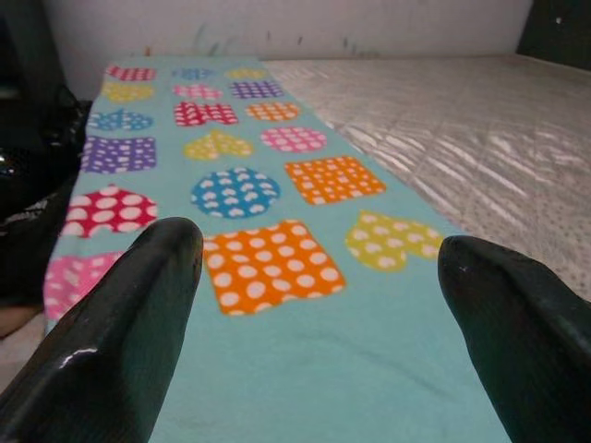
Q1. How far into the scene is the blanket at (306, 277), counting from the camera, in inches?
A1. 16.1 in

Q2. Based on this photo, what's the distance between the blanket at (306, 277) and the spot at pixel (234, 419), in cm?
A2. 16.7 cm

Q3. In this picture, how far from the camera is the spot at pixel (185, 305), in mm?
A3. 90 mm

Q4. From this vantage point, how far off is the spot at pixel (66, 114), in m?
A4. 0.912 m

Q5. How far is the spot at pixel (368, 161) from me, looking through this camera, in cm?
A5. 66.9 cm

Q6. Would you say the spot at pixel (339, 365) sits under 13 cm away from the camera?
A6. nope

